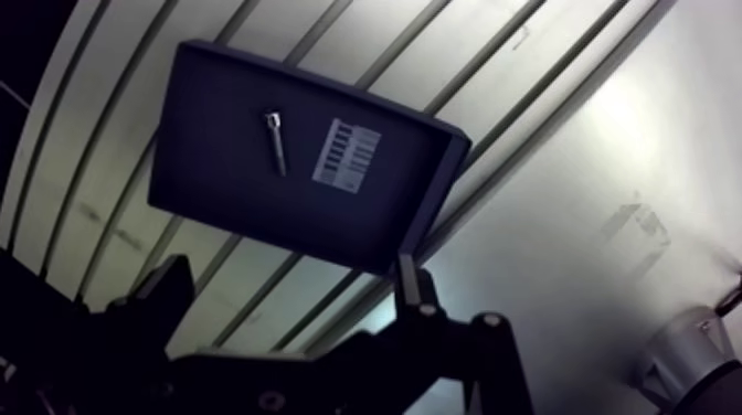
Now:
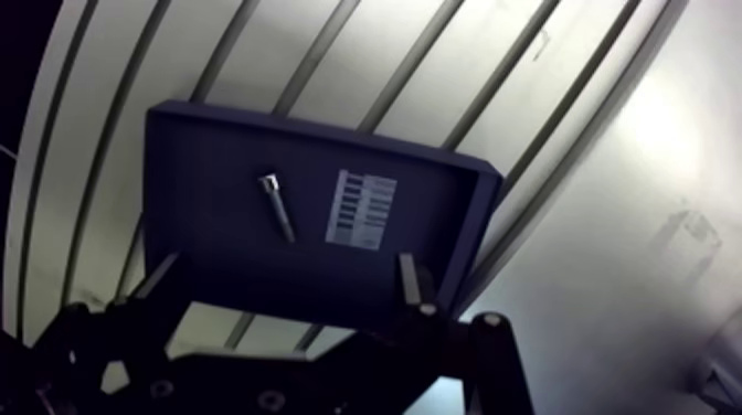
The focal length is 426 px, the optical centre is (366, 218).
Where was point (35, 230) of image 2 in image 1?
[48, 143]
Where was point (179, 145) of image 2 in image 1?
[199, 78]
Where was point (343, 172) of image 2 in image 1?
[337, 120]
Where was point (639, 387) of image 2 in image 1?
[582, 369]
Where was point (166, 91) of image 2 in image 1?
[194, 31]
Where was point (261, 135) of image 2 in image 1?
[271, 79]
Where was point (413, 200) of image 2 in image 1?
[392, 153]
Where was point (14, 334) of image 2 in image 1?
[6, 244]
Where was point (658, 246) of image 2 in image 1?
[608, 232]
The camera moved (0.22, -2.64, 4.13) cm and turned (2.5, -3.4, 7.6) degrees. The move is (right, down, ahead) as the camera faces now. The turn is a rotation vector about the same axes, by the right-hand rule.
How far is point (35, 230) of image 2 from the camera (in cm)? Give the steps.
Match in image 1: (48, 143)
Lens distortion: too large to triangulate
Estimated depth ≈ 26.7 cm
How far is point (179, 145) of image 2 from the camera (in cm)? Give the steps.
Match in image 1: (199, 78)
Lens distortion: too large to triangulate
Estimated depth ≈ 24.3 cm
